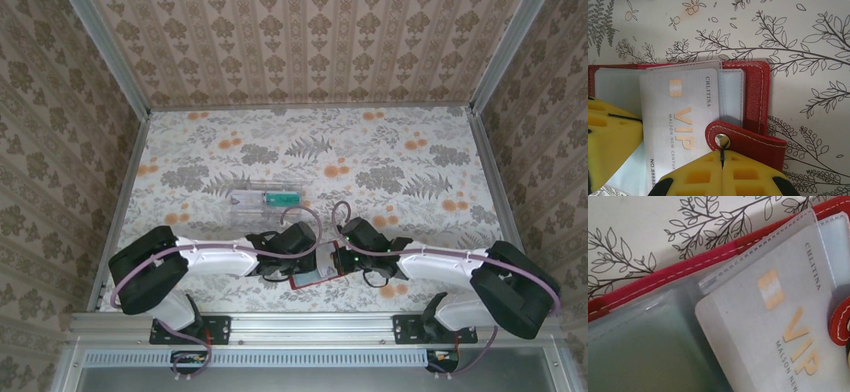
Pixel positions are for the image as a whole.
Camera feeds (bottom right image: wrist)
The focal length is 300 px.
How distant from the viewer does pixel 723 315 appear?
0.087 m

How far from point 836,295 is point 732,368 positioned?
5.0cm

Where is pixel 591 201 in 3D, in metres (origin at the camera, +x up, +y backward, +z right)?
(0.024, -0.080, -0.033)

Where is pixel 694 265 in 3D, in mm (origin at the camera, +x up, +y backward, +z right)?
(9, -92, -7)

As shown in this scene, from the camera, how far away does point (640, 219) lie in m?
0.087

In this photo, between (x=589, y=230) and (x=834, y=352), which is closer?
(x=589, y=230)

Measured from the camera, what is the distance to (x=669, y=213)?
9.0 cm

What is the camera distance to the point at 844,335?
114 millimetres

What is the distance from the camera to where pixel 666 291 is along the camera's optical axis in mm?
85

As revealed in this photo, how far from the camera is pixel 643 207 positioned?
8.6cm

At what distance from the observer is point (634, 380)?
0.271 ft

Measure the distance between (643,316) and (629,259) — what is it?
1.7 centimetres

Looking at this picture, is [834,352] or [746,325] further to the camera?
[834,352]

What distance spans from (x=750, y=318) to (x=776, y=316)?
10 mm

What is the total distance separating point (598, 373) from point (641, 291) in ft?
0.081

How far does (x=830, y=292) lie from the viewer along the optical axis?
0.361 ft

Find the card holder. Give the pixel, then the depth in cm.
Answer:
(703, 266), 9.3 cm
